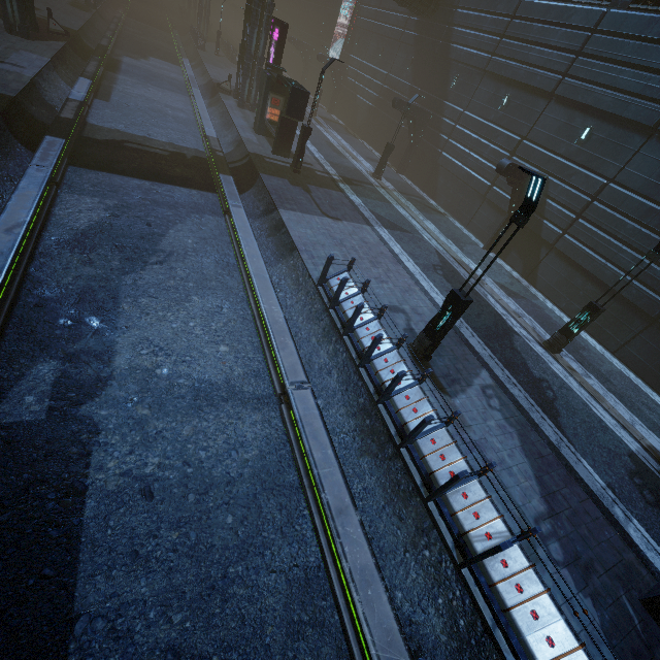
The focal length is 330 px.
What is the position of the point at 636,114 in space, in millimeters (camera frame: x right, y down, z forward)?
(14120, -9896, 15188)

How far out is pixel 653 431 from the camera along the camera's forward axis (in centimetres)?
1219

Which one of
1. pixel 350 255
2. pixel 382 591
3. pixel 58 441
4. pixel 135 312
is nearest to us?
pixel 382 591

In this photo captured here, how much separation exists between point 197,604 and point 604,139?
2381cm

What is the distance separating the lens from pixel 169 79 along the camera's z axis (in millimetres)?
29219

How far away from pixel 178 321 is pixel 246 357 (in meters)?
2.25

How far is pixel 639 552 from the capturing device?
25.9 feet

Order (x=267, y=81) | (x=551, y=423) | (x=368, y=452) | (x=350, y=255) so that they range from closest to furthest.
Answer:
(x=368, y=452) → (x=551, y=423) → (x=350, y=255) → (x=267, y=81)

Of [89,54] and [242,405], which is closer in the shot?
[242,405]

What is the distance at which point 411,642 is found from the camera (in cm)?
586

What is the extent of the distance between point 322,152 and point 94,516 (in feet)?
84.7

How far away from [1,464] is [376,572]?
6903mm

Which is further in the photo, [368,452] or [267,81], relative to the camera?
[267,81]

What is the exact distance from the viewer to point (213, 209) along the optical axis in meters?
15.0

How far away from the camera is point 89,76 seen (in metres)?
20.0

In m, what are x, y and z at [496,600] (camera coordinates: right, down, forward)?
(2.92, 4.75, 5.79)

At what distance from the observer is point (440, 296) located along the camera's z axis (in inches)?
558

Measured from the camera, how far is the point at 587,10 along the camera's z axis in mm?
16906

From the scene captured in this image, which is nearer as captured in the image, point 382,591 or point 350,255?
point 382,591

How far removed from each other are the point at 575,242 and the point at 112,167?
2285 cm

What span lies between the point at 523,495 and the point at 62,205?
16616 mm

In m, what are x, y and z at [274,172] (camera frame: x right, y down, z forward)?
(-3.03, -8.65, 18.14)

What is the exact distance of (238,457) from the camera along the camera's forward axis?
7.32 m
